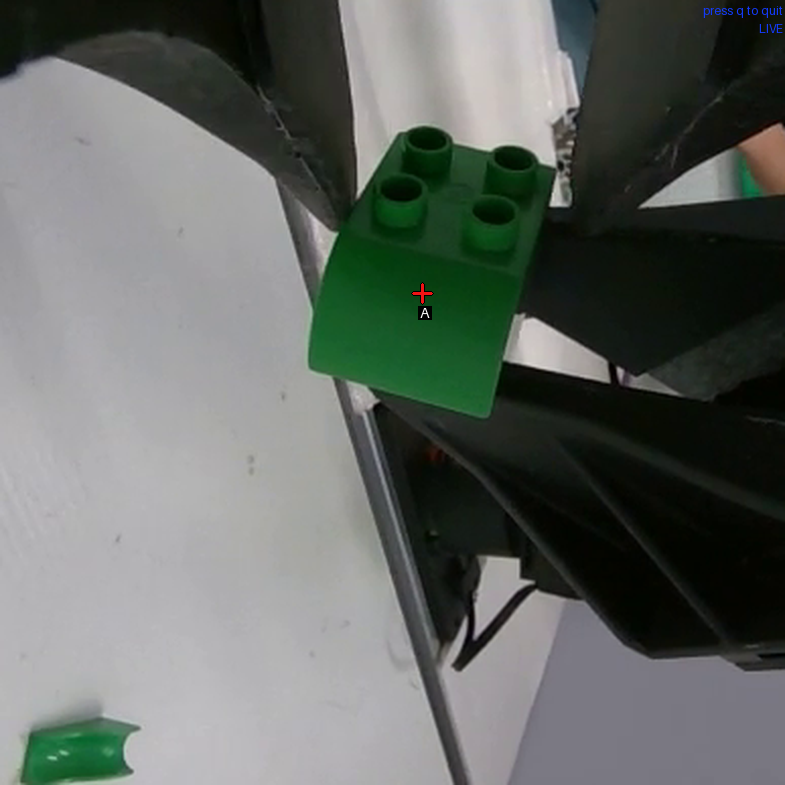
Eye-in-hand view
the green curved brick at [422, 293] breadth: 31 mm
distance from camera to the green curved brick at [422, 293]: 126 mm
